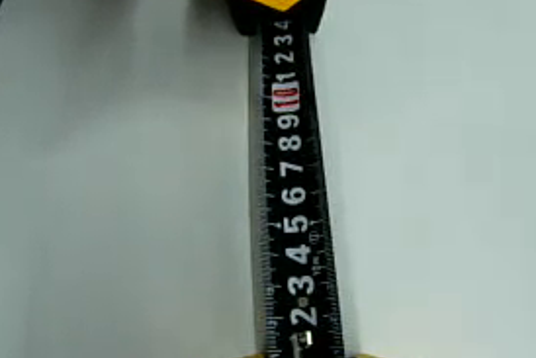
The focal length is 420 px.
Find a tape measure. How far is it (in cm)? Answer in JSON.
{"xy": [302, 333], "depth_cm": 11.1}
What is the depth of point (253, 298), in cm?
13.9
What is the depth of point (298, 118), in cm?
14.3
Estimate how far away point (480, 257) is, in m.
0.15
